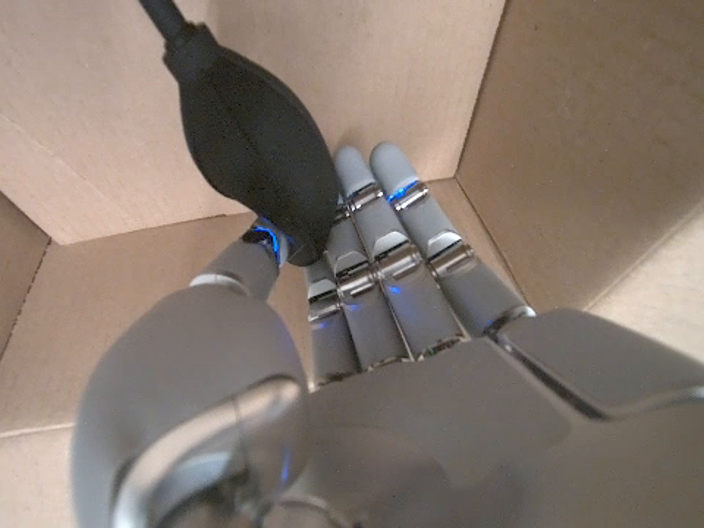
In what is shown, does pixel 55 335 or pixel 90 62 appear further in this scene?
pixel 55 335

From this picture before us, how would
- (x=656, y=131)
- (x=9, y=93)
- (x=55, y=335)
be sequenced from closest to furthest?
(x=656, y=131) < (x=9, y=93) < (x=55, y=335)

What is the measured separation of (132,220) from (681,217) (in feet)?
0.917

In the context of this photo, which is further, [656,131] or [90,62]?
[90,62]

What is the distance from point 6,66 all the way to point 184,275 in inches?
4.86

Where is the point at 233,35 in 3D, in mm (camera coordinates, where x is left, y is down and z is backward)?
(58, -101, -156)

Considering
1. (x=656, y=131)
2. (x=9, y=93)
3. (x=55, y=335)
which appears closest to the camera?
(x=656, y=131)

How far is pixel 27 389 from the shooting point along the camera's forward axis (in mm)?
156

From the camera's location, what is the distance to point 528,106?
0.179m

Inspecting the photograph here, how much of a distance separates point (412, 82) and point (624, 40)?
0.092 meters

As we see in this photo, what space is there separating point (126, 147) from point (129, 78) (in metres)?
0.038

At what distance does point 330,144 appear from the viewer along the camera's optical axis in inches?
8.26

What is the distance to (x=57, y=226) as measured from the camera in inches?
8.02

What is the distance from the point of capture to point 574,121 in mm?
155

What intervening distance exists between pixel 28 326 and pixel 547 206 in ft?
0.989

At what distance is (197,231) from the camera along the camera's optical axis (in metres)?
0.222

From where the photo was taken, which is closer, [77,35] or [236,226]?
[77,35]

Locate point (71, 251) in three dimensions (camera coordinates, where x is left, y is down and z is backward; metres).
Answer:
(0.202, -0.008, -0.211)

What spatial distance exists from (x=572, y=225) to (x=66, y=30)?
0.243 metres

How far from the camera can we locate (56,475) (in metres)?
0.145

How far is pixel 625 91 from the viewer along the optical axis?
0.133 metres

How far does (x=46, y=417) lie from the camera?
14.8 centimetres

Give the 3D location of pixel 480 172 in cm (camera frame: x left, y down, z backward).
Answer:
(-8.1, -5.4, -22.5)
